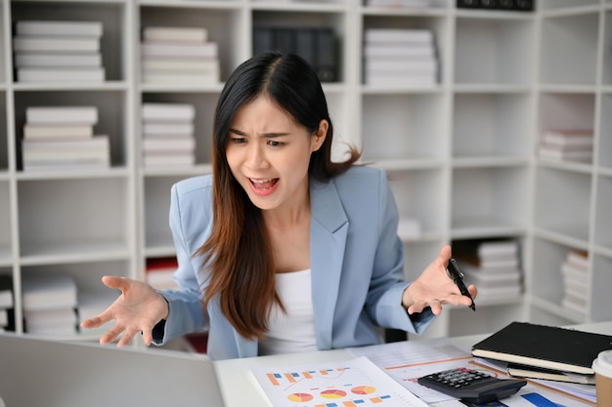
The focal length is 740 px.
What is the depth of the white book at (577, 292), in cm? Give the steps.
Endpoints: (563, 289), (588, 294)
True size ~ 11.3 cm
Size in the image = sqrt((588 - 563)**2 + (294 - 289)**2) = 25 px
Distance = focal length * true size / size in the image = 740 * 11.3 / 25 = 334.5 cm
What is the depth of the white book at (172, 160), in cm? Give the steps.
Endpoints: (144, 160), (195, 159)
True size ~ 21.2 cm
Size in the image = sqrt((195 - 144)**2 + (160 - 159)**2) = 51 px
Distance = focal length * true size / size in the image = 740 * 21.2 / 51 = 307.6 cm
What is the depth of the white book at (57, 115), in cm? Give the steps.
Endpoints: (26, 116), (98, 116)
True size ~ 28.5 cm
Size in the image = 98 - 26 = 72 px
Distance = focal length * true size / size in the image = 740 * 28.5 / 72 = 292.9 cm
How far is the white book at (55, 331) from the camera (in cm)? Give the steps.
Endpoints: (26, 330), (77, 331)
True size ~ 20.6 cm
Size in the image = sqrt((77 - 26)**2 + (331 - 330)**2) = 51 px
Distance = focal length * true size / size in the image = 740 * 20.6 / 51 = 298.9 cm
